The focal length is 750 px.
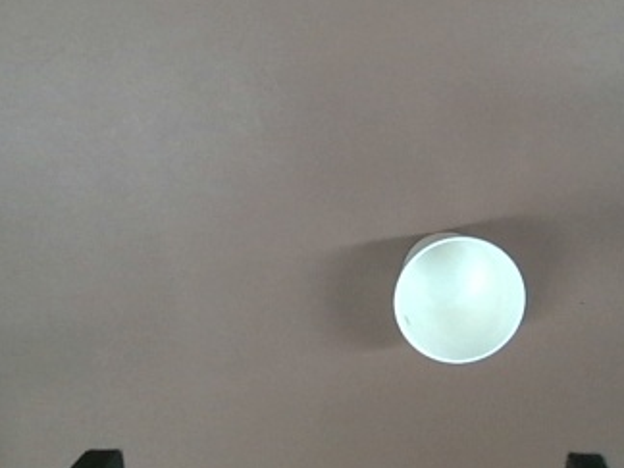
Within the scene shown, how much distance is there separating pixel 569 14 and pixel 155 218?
314mm

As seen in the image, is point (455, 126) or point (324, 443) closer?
point (455, 126)

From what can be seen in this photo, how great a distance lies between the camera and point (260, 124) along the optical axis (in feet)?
1.671

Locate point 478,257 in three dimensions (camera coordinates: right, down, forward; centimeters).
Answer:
(11.5, 1.6, 50.7)

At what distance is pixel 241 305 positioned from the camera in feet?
1.740

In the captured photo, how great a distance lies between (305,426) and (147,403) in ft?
0.370

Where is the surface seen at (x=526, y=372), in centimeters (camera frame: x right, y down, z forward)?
(15.4, 10.0, 52.7)

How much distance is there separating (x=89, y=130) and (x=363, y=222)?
194 mm

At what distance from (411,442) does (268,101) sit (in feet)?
0.860

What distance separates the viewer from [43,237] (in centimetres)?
53.1

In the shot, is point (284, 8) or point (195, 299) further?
point (195, 299)

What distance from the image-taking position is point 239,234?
0.522 meters

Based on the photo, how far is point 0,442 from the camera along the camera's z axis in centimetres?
55.7

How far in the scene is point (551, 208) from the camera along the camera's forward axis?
50.7cm

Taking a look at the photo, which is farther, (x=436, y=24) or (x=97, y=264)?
(x=97, y=264)

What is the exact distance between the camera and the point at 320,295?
0.526 meters

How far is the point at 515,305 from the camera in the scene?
44.6 cm

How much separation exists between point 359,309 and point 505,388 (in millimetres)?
121

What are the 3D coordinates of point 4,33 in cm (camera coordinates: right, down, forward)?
(-20.1, -13.2, 51.0)

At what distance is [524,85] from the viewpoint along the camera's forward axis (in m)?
0.495

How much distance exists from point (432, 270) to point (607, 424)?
175 millimetres
